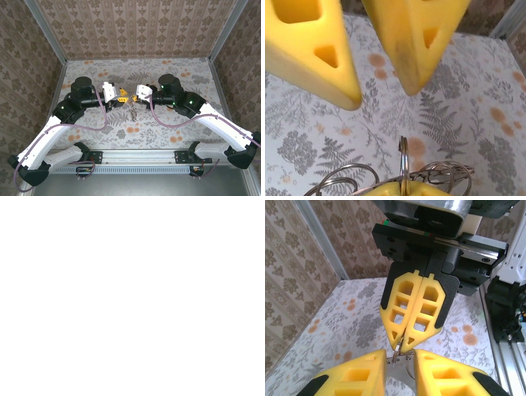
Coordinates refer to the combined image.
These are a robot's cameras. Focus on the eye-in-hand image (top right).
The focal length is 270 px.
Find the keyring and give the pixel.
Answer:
(405,166)

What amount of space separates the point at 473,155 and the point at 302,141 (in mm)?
323

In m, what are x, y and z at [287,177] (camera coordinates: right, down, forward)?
(-0.161, 0.117, 0.400)

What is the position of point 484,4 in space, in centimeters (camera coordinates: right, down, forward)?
(26.8, -28.1, 79.2)

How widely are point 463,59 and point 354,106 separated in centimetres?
66.4

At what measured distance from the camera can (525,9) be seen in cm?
79.4

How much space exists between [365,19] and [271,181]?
1.429 ft

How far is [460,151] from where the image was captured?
0.526 meters

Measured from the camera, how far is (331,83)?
0.217ft

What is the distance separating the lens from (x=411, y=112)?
0.544 metres

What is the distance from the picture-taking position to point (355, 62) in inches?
22.68

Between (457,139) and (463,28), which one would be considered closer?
(457,139)

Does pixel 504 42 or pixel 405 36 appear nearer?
pixel 405 36

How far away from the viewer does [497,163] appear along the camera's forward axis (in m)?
0.537

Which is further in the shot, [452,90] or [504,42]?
[504,42]

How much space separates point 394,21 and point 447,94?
53.4 centimetres

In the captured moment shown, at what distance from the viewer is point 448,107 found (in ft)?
1.914

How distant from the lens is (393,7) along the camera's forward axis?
83 millimetres
